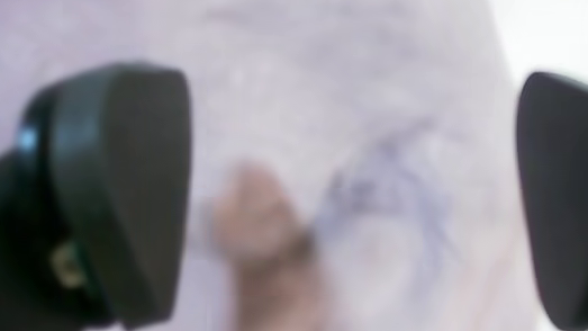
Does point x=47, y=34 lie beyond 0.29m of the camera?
no

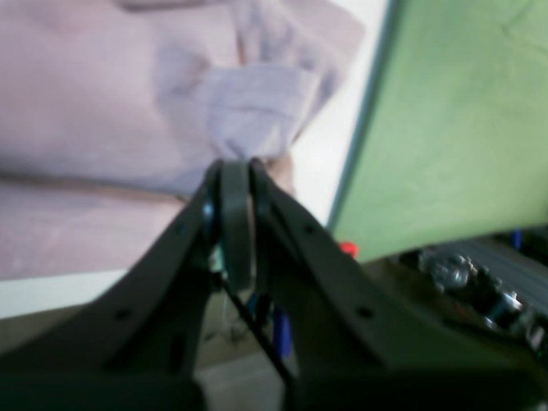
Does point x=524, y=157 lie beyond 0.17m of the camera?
yes

